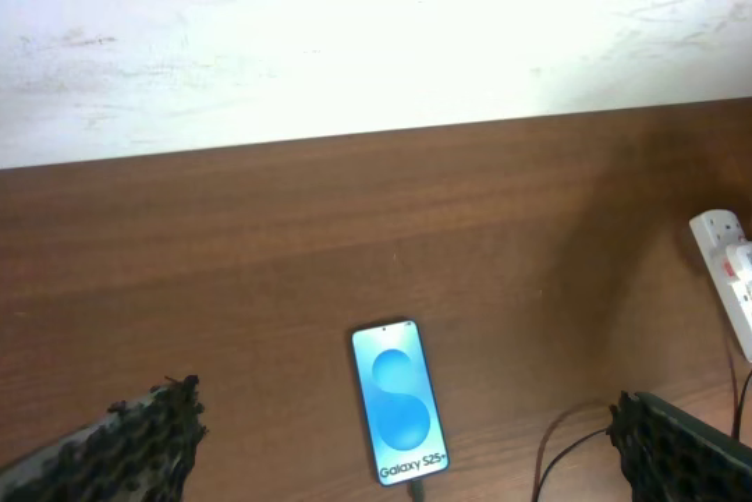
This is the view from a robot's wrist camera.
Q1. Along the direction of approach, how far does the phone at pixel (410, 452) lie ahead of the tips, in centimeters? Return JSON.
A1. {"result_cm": 25.2}

